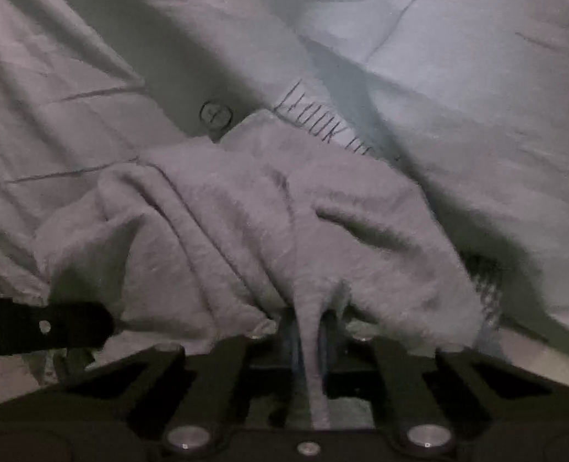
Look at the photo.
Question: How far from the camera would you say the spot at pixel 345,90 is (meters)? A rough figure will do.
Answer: 0.29 m.

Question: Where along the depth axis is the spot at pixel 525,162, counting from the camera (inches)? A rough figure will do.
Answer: 10 in.

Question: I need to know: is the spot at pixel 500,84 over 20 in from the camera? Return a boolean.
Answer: False

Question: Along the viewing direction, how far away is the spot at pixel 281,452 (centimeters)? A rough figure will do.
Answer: 5 cm.

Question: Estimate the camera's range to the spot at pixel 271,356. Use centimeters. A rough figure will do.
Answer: 9 cm.

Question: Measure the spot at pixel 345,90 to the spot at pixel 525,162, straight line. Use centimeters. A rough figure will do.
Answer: 14 cm.

